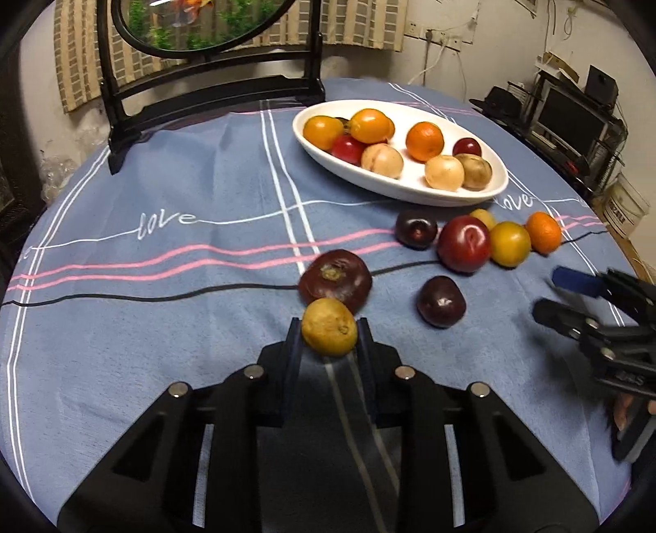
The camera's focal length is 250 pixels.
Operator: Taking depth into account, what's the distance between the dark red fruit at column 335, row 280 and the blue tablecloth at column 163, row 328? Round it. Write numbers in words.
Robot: Four inches.
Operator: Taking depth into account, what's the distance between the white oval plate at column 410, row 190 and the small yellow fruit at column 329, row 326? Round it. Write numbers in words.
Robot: Five inches.
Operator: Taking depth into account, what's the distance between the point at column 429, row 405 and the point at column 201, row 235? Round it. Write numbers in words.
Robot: Seven inches.
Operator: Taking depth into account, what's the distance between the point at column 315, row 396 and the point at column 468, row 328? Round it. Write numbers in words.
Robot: Four inches.
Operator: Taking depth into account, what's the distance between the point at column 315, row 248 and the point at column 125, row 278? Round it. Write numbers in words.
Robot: Six inches.
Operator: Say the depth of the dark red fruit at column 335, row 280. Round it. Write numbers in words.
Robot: Six inches.
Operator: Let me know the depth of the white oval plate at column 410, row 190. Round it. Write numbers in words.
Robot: Seven inches.
